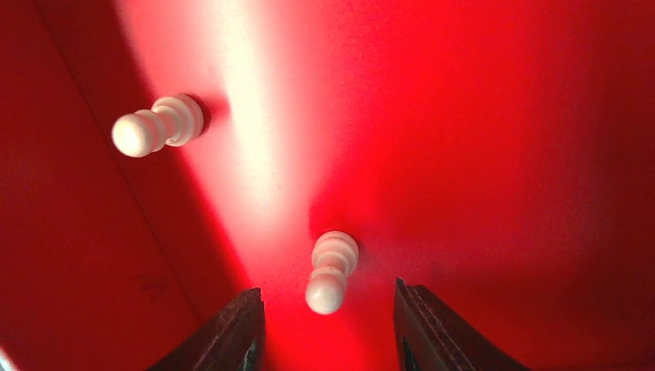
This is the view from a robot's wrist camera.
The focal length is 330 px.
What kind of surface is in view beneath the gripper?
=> A smooth, shiny red surface
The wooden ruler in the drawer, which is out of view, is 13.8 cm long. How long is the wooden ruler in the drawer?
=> 13.8 cm
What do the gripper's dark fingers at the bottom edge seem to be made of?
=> They seem to be made of black plastic or rubber.
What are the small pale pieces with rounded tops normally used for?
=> They look like pawns, which are normally used for playing chess.
